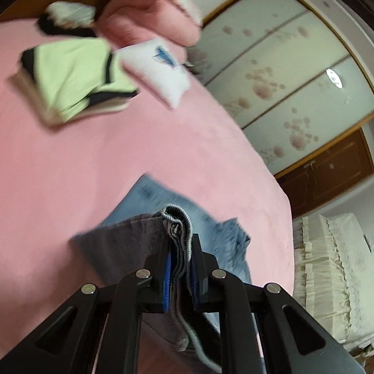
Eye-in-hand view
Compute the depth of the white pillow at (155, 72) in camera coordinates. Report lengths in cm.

It's roughly 59.2 cm from the lens.

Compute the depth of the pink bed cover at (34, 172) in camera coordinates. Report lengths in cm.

It's roughly 22.0 cm from the lens.

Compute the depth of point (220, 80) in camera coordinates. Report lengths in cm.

It's roughly 175.7 cm from the lens.

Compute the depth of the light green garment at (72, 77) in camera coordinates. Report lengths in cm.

It's roughly 26.1 cm from the lens.

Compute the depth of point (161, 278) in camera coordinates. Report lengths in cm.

It's roughly 7.1 cm from the lens.

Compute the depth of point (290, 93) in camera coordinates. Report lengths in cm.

It's roughly 149.3 cm from the lens.

